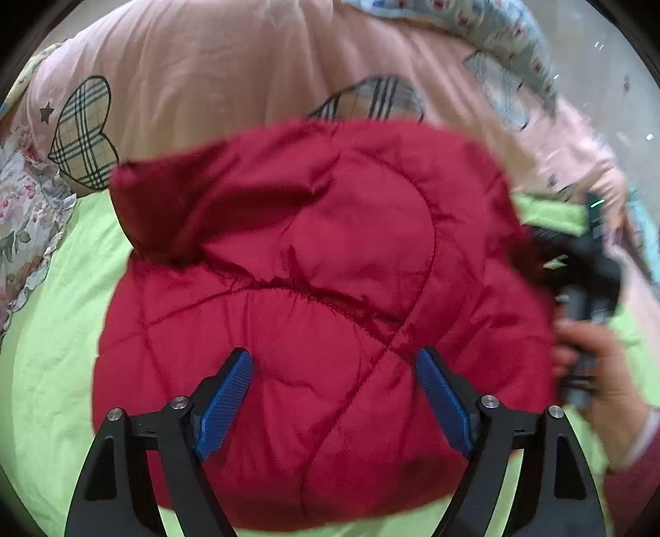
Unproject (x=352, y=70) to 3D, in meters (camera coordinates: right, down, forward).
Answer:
(0.021, -0.207, 0.200)

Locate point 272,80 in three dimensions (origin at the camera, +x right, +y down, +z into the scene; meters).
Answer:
(-0.065, -0.210, 0.216)

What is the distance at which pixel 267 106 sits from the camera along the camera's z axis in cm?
24.0

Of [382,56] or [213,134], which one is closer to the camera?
[382,56]

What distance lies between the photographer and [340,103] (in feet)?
0.754

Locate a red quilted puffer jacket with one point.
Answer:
[322, 264]

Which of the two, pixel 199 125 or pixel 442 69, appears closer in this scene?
pixel 442 69

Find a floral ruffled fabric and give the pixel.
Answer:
[25,231]

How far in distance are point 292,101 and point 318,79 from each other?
0.039m

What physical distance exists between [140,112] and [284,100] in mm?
235

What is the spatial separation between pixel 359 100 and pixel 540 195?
0.273 meters

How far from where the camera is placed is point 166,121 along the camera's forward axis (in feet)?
0.831

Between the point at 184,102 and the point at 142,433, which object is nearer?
the point at 142,433

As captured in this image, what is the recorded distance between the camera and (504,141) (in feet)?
0.733

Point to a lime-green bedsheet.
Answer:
[45,351]

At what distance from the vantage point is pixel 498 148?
233 millimetres

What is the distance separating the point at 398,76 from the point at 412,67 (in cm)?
1.9

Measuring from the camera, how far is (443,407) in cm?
8.2

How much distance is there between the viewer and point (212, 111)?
0.808 ft

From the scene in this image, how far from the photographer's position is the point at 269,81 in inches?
8.55
